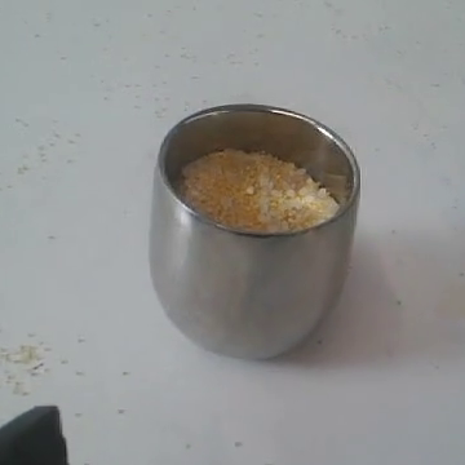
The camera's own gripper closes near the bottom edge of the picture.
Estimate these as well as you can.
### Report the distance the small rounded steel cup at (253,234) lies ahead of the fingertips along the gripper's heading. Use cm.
Around 8.3 cm forward.

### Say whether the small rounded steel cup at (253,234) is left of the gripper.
yes

